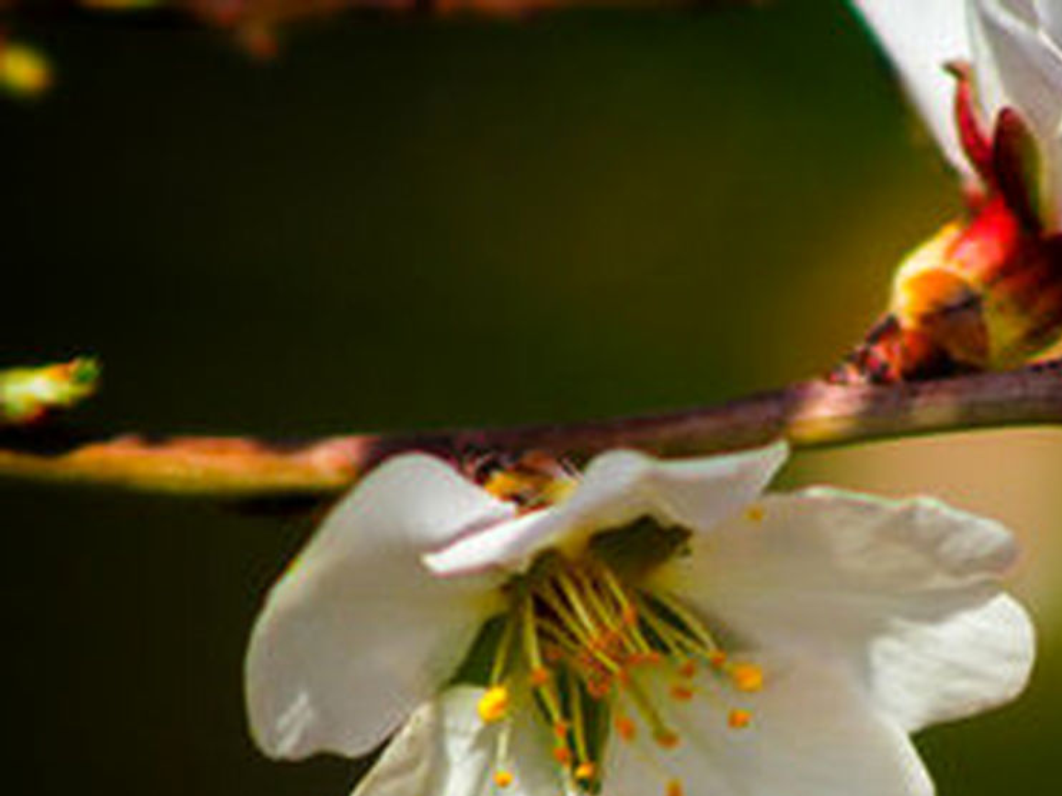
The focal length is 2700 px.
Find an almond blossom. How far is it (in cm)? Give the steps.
Pixel: (624, 727)
Opposite edges: (274, 755), (1029, 644)
Size in the image = √((1029 − 274)² + (755 − 644)²) = 763 px
Real size ≈ 3.6 cm
Depth = focal length × real size / size in the image = 2700 × 3.6 / 763 = 12.7 cm
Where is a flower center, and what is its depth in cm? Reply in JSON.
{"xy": [604, 662], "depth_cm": 13.2}
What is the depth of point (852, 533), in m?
0.123
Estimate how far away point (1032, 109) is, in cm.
12.2
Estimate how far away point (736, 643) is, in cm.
13.4
